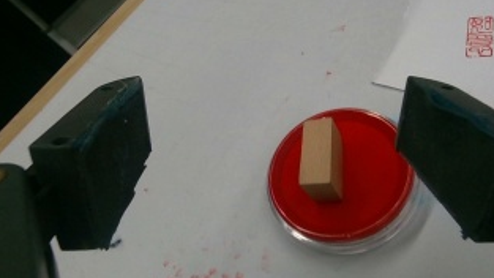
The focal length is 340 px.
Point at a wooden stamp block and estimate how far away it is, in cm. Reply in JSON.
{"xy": [319, 160], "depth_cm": 15.8}
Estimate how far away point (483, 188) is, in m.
0.07
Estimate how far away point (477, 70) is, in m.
0.19
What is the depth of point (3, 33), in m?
1.39
